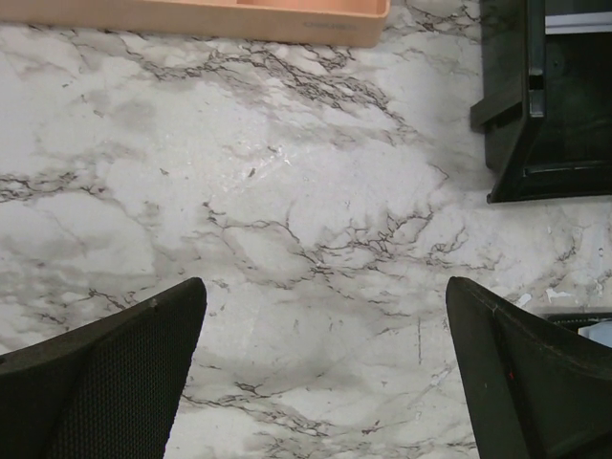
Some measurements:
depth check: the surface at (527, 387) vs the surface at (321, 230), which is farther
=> The surface at (321, 230) sits farther back.
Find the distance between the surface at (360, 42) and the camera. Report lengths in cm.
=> I'd estimate 25.9 cm.
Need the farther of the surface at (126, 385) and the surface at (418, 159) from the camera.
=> Looks like the surface at (418, 159).
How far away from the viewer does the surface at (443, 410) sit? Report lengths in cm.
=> It's 27.3 cm away.
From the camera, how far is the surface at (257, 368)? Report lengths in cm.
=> Around 27.7 cm.
